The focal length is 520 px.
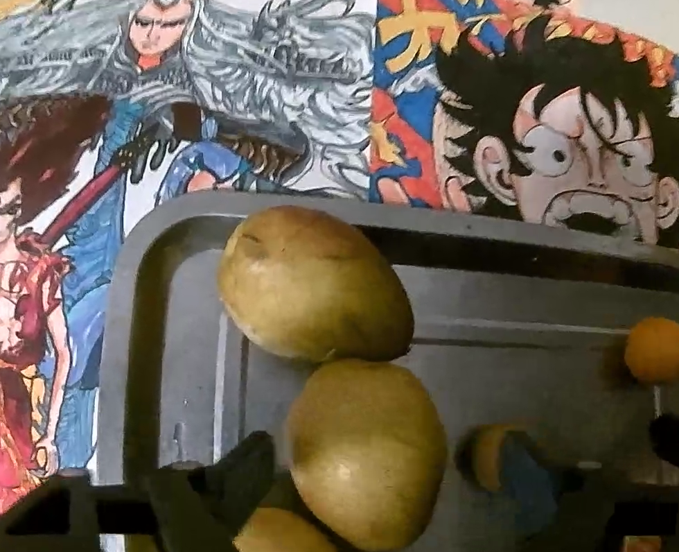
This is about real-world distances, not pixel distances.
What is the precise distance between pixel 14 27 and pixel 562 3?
0.328m

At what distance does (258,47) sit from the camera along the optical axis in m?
0.233

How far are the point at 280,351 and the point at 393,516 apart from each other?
6.7cm

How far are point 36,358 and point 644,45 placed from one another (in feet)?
1.299

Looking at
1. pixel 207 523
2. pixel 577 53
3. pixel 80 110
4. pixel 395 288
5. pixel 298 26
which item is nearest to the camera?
pixel 207 523

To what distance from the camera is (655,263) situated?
0.756ft

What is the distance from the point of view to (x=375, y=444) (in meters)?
0.135

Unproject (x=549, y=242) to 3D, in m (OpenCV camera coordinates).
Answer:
(0.096, -0.017, 0.222)

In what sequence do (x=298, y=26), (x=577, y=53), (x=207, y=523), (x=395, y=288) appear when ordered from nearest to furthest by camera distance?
1. (x=207, y=523)
2. (x=395, y=288)
3. (x=298, y=26)
4. (x=577, y=53)

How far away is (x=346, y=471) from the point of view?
133mm

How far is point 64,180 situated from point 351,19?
16.2 cm

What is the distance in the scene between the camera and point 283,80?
0.232m

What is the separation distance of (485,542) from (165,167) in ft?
0.701

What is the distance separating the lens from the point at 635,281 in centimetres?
23.7

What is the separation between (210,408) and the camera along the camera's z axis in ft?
0.640

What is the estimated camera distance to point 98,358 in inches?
7.61

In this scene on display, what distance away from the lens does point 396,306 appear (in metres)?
0.180

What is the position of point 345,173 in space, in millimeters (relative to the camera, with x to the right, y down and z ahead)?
(2, -46, 227)

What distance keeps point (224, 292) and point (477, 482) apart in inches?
5.20

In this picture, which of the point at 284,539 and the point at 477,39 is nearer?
the point at 284,539

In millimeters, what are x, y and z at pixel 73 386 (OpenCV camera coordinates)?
(-112, 43, 190)

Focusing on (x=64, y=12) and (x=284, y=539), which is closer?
(x=284, y=539)

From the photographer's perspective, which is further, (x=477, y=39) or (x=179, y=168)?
(x=477, y=39)
